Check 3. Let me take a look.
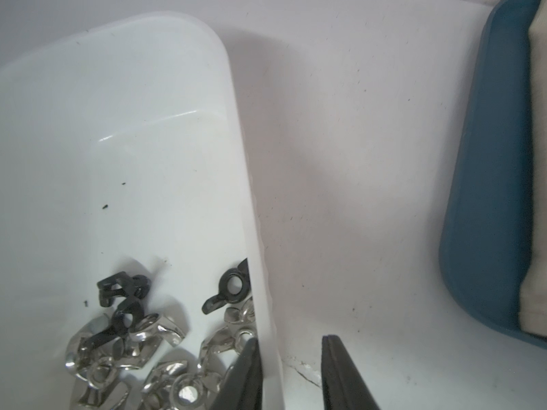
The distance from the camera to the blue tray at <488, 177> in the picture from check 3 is 14.8 centimeters.
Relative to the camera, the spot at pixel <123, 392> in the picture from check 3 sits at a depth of 13.8 centimeters.
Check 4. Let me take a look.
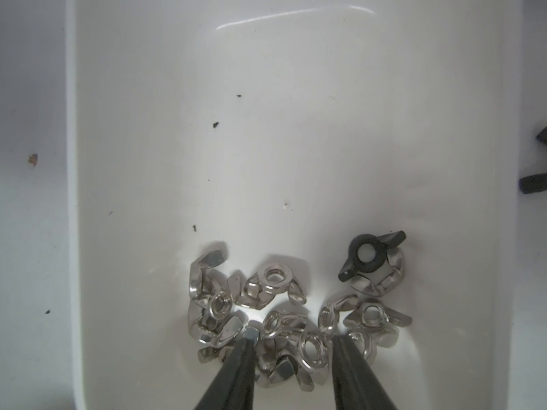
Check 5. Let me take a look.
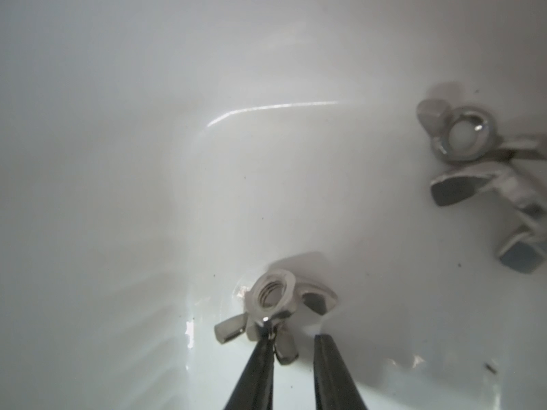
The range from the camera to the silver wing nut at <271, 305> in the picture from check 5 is 9.5 centimeters.
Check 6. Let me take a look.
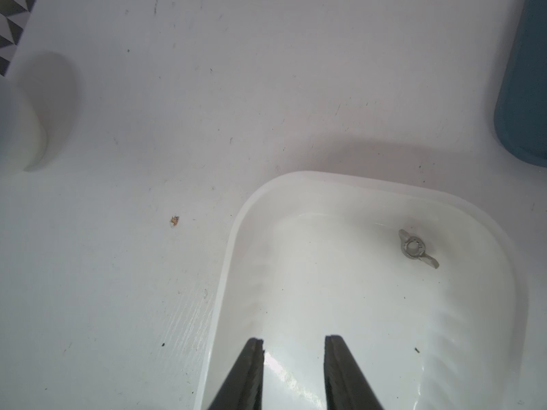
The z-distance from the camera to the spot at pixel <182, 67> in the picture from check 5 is 8.1 centimeters.
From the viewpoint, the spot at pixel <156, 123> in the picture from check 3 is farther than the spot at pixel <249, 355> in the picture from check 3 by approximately 10.8 centimeters.
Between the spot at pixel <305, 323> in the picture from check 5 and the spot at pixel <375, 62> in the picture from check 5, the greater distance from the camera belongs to the spot at pixel <305, 323> in the picture from check 5.
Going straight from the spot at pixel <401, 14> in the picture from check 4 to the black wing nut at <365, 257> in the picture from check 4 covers 12.7 centimeters.
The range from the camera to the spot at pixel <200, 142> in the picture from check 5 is 8.8 centimeters.
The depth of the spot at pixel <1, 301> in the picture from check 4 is 17.2 centimeters.
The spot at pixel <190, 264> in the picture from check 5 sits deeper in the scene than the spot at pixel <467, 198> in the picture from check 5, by 2.5 centimeters.
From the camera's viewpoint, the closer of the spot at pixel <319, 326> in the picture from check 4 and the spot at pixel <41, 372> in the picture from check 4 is the spot at pixel <319, 326> in the picture from check 4.
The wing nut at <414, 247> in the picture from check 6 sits 18.1 centimeters from the camera.
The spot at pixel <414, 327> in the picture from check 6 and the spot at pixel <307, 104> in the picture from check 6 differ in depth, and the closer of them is the spot at pixel <414, 327> in the picture from check 6.
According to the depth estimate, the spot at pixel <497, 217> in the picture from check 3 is 14.1 centimeters from the camera.
